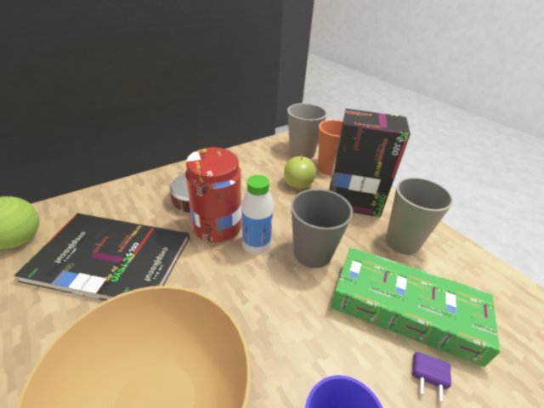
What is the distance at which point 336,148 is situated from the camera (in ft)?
2.00

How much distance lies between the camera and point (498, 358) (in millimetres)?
381

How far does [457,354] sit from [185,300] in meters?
0.32

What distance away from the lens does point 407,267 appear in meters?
0.43

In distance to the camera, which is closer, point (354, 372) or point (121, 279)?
point (354, 372)

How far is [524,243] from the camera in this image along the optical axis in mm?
1584

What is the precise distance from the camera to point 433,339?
37.8 cm

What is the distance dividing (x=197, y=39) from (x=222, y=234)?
0.43m

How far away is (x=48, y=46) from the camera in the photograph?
0.54 metres

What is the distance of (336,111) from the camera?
2.68 meters

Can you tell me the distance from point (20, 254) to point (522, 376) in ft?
2.17

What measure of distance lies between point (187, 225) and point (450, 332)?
1.281ft

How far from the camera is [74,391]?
1.015ft

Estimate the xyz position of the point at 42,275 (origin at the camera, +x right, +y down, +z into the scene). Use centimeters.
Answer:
(-30.0, 9.4, 42.2)

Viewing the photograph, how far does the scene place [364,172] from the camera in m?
0.52

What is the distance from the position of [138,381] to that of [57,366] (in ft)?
0.26

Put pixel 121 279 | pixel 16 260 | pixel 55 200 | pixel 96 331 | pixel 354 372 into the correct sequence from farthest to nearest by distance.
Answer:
pixel 55 200 → pixel 16 260 → pixel 121 279 → pixel 354 372 → pixel 96 331

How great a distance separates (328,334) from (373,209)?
24.5cm

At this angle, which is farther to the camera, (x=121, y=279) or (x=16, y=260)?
(x=16, y=260)

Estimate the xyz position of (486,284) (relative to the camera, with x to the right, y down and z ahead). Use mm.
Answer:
(308, 115, 464)

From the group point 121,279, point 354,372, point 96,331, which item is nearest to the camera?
point 96,331

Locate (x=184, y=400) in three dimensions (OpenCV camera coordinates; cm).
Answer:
(-8.9, 19.9, 32.7)
